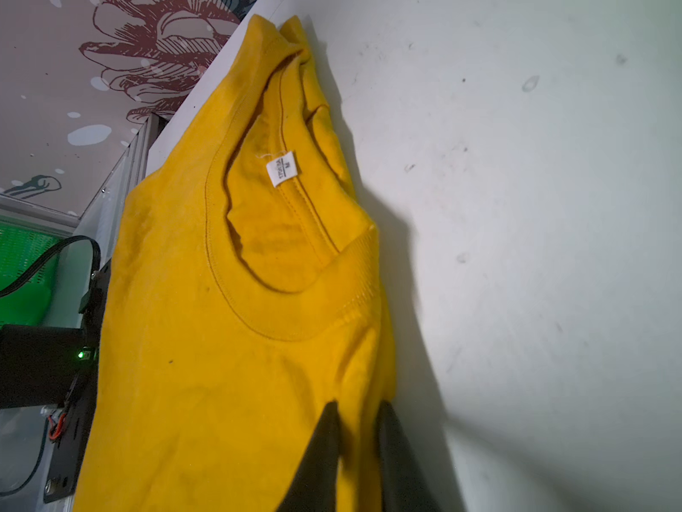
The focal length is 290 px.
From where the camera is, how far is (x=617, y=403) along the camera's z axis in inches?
2.41

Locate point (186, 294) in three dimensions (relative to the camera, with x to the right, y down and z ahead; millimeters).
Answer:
(-93, 22, 179)

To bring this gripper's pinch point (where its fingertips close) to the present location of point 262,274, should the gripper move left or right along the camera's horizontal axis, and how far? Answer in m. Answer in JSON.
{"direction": "left", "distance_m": 0.044}

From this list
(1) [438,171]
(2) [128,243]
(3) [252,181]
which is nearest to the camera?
(1) [438,171]

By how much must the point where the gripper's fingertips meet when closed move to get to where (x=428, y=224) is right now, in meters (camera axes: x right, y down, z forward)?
(0.026, -0.060, 0.006)

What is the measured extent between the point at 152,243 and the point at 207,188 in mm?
90

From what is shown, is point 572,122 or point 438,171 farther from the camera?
point 438,171

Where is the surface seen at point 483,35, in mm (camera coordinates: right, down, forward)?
(55, -79, 106)

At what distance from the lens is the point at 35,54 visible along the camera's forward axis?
34.0 cm

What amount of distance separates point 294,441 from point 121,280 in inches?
8.61

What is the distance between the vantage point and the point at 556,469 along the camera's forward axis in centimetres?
6.5

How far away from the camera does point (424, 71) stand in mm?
120

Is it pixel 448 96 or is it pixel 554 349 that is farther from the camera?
pixel 448 96

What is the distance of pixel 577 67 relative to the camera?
8.3cm

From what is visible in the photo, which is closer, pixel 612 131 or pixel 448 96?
pixel 612 131

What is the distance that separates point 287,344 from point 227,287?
0.051m

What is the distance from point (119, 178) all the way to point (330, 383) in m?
0.451

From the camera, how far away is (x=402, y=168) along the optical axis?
115 millimetres

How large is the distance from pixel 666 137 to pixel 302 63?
16.0cm

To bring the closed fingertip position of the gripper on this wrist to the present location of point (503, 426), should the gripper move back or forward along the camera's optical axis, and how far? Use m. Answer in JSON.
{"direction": "back", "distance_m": 0.022}

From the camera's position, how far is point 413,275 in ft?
0.331

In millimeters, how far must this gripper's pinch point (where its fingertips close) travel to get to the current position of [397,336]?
28

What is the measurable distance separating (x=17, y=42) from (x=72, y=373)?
0.338 meters

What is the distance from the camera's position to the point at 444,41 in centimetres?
11.7

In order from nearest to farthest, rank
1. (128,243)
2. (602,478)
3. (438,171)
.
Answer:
1. (602,478)
2. (438,171)
3. (128,243)

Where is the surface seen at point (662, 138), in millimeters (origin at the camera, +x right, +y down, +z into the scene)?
(80, -27, 66)

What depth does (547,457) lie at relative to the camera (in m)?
0.067
